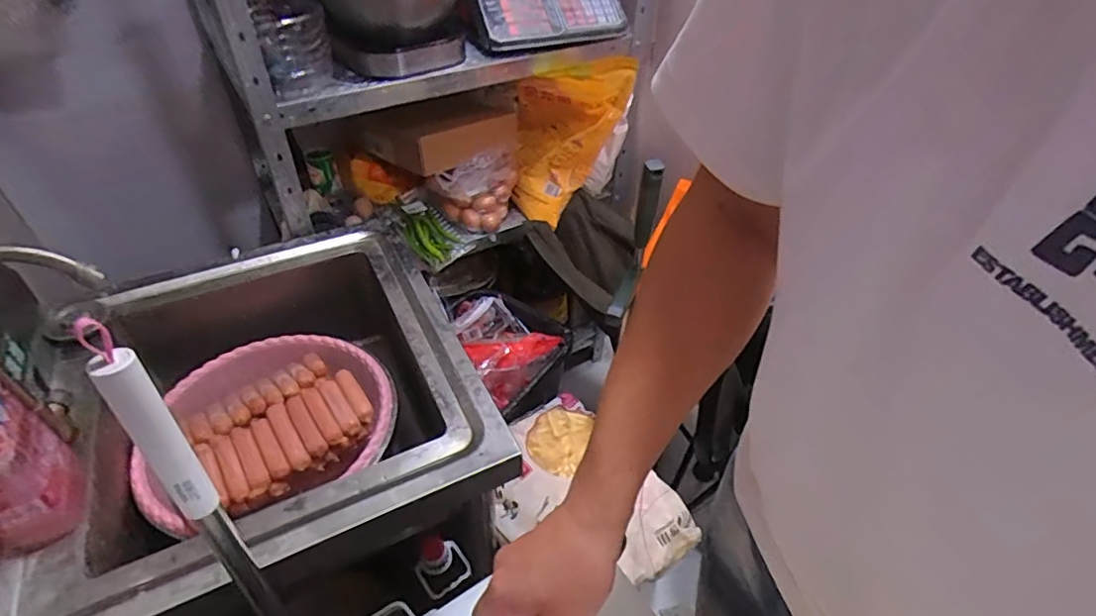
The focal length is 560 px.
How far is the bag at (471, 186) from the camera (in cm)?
128.2
